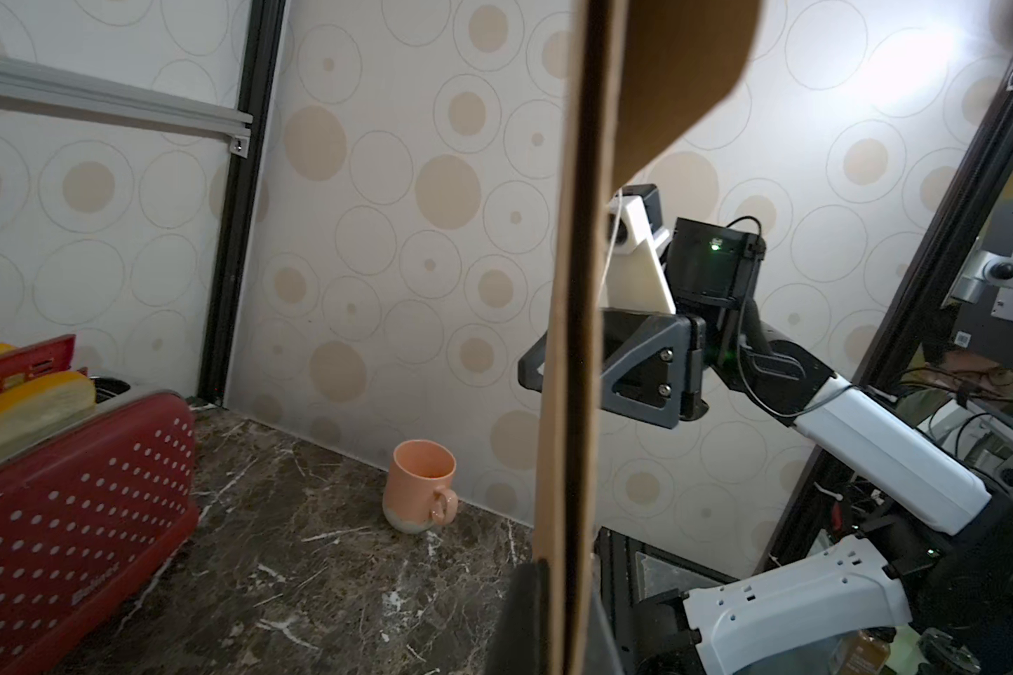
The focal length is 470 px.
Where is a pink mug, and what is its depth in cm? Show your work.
Position in the image: (419, 487)
Endpoints: (385, 486), (451, 486)
Apparent span = 451 - 385 = 66 px
True span ≈ 9.5 cm
Distance = focal length * true span / apparent span = 470 * 9.5 / 66 = 67.7 cm
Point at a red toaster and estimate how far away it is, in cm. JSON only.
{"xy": [26, 494], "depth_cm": 34.1}
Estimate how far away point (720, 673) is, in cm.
46.4
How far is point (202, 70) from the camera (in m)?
0.65
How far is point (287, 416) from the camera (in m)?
0.85
